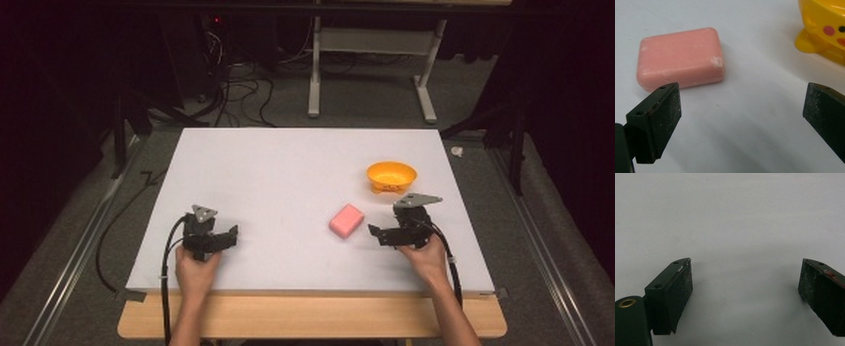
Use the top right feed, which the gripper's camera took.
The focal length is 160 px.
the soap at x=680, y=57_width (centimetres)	7.4
